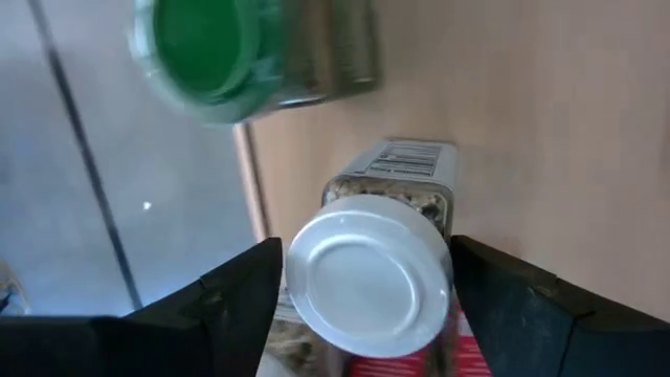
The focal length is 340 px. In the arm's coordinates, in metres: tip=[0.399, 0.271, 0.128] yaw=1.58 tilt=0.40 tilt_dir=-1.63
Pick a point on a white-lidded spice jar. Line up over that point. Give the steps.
White-lidded spice jar: pixel (365, 278)
Spot straight below the gripper: (368, 250)
Gap right in the picture ≈ 0.008 m
Gap up in the picture ≈ 0.006 m (measured parallel to the ground, though from here the point appears below the landing spot)
Picture right, in the arm's axes = (cos(yaw), sin(yaw)) = (cos(1.58), sin(1.58)) = (-0.009, 1.000)
Picture up, in the arm's axes = (-sin(yaw), cos(yaw)) = (-1.000, -0.009)
Move = gap right × picture right + gap up × picture up = 0.008 × (-0.009, 1.000) + 0.006 × (-1.000, -0.009) = (-0.006, 0.008) m
Target = tip + move = (0.399, 0.271) + (-0.006, 0.008) = (0.393, 0.279) m
Distance to move = √((-0.006)² + 0.008²) = 0.010 m
Lined up already (within 0.02 m)? 0.010 < 0.02, so yes
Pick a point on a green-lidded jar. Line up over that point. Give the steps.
Green-lidded jar: pixel (209, 47)
Spot straight below the gripper: (368, 250)
Gap right in the picture ≈ -0.029 m
Gap up in the picture ≈ 0.059 m
Picture right, in the arm's axes = (cos(yaw), sin(yaw)) = (cos(1.58), sin(1.58)) = (-0.009, 1.000)
Picture up, in the arm's axes = (-sin(yaw), cos(yaw)) = (-1.000, -0.009)
Move = gap right × picture right + gap up × picture up = -0.029 × (-0.009, 1.000) + 0.059 × (-1.000, -0.009) = (-0.059, -0.030) m
Target = tip + move = (0.399, 0.271) + (-0.059, -0.030) = (0.340, 0.241) m
Distance to move = √((-0.059)² + (-0.030)²) = 0.066 m
Lined up already (within 0.02 m)? 0.066 ≥ 0.02, so no
